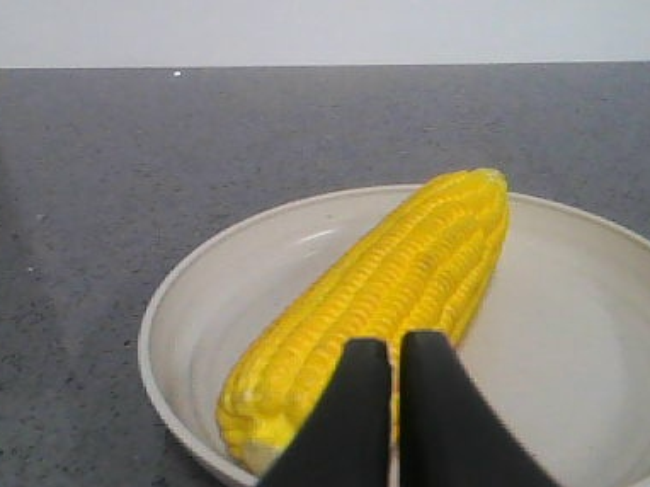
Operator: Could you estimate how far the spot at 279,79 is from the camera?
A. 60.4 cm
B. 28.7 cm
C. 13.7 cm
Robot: A
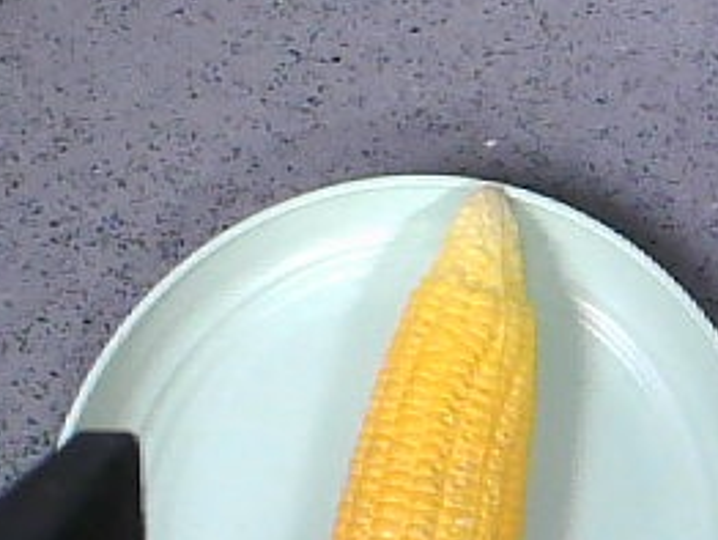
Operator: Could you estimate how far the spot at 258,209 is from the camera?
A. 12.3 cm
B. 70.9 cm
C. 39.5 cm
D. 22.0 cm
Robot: C
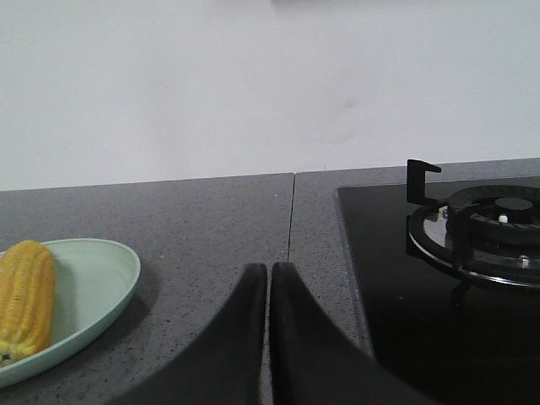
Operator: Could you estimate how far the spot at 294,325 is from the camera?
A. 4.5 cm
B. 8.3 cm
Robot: B
